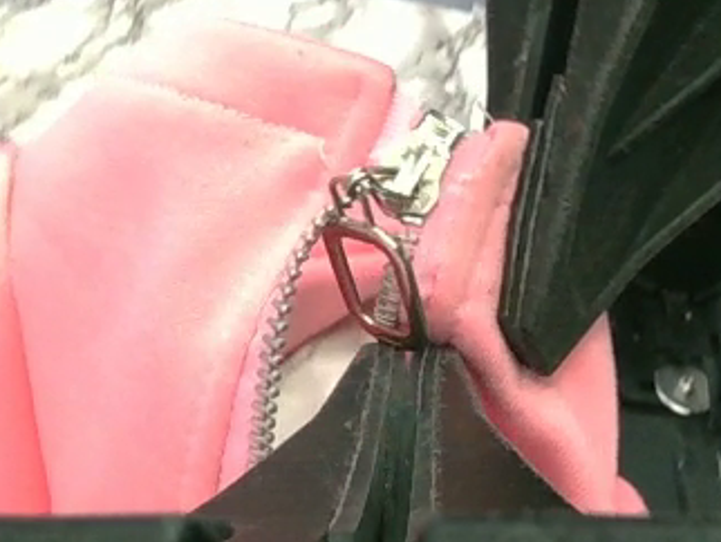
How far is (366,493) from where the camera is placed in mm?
84

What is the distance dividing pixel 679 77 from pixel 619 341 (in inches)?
12.01

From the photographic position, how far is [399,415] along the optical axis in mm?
107

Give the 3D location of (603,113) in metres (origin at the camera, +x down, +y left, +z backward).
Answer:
(-0.024, -0.037, -0.130)

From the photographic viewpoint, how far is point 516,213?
0.14 meters

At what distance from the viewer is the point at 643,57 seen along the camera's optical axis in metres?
0.14

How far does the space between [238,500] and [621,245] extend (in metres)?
0.09

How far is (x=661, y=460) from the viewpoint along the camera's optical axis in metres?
0.39

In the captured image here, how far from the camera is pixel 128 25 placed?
0.60 metres

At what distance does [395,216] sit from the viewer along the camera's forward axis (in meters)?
0.14

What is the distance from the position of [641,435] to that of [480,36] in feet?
1.15

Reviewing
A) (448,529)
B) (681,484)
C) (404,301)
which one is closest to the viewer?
(448,529)

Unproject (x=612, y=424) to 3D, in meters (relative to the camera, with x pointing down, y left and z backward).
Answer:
(0.027, -0.044, -0.151)

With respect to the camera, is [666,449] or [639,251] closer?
[639,251]

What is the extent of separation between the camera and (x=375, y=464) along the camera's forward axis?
0.301 feet

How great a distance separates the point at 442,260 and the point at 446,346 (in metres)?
0.01

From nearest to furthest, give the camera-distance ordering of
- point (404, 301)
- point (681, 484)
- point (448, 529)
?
point (448, 529), point (404, 301), point (681, 484)

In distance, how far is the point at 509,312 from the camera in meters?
0.14

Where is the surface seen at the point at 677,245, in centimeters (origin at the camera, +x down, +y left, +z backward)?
(-1.3, -15.9, -42.6)

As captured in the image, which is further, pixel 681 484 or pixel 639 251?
pixel 681 484

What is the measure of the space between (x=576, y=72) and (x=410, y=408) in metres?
0.06

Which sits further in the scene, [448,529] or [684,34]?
[684,34]
